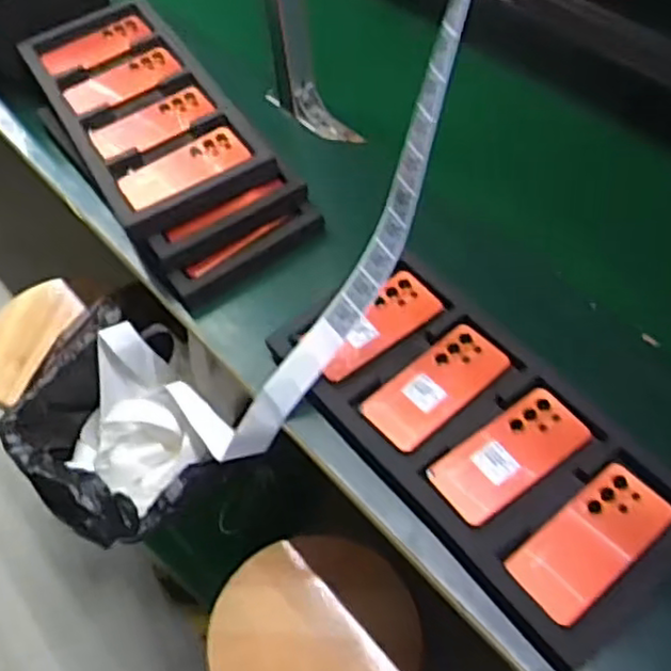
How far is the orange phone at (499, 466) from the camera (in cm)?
78.4
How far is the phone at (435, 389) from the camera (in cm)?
83.0
